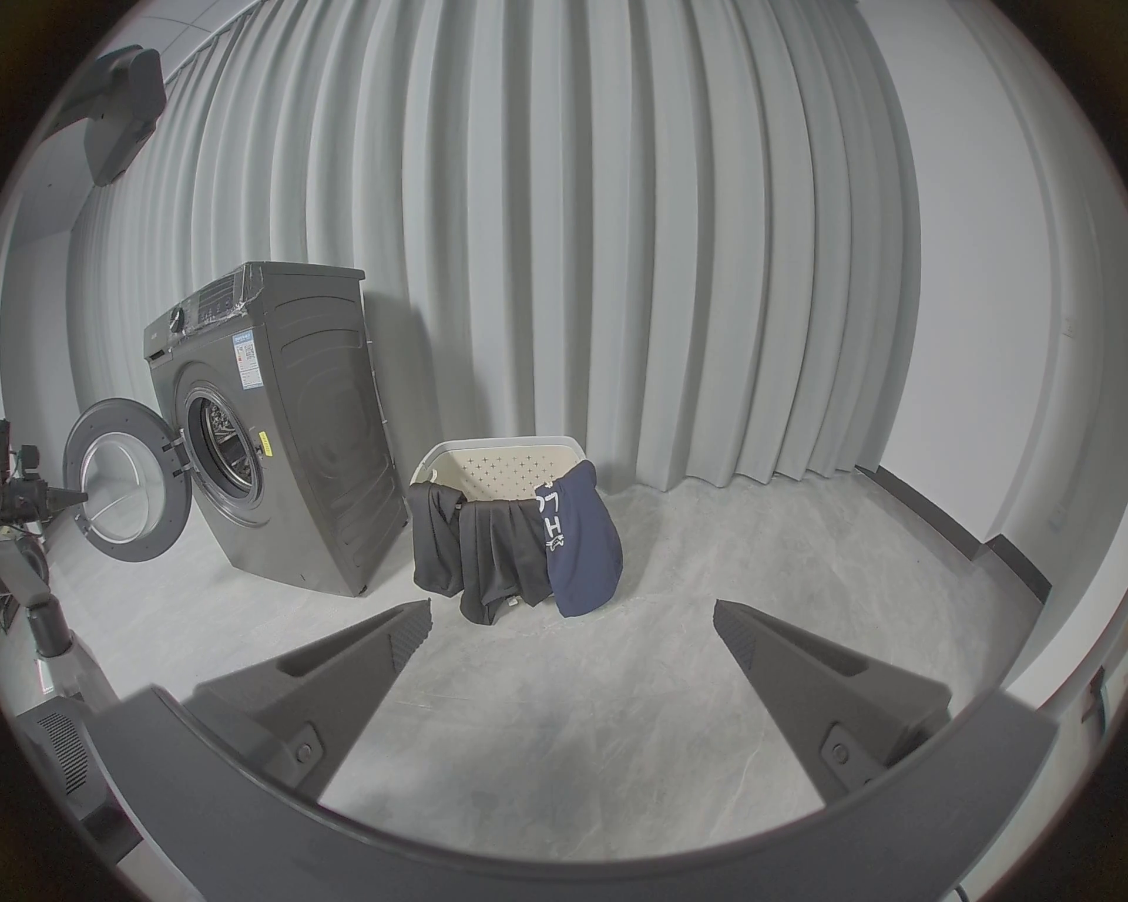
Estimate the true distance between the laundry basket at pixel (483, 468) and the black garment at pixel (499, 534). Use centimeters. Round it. That's roughly 28 cm.
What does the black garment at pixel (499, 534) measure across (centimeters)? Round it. Best guess: 17 cm.
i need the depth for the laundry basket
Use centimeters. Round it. Close to 83 cm.
